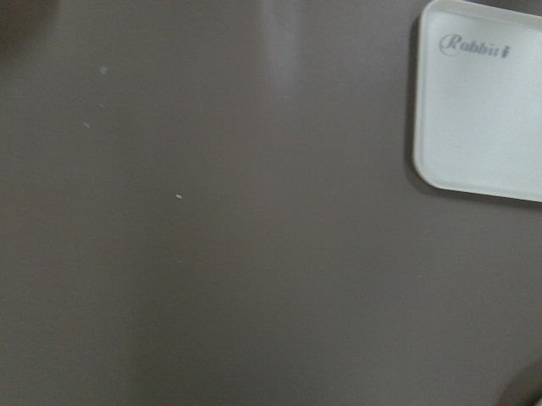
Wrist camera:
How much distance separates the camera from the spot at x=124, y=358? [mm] 384
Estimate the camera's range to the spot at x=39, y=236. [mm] 383
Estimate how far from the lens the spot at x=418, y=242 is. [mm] 430
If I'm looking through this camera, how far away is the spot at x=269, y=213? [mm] 413
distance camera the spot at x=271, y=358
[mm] 402
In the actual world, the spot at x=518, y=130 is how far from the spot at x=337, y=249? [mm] 257
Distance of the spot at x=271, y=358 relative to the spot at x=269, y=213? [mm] 148
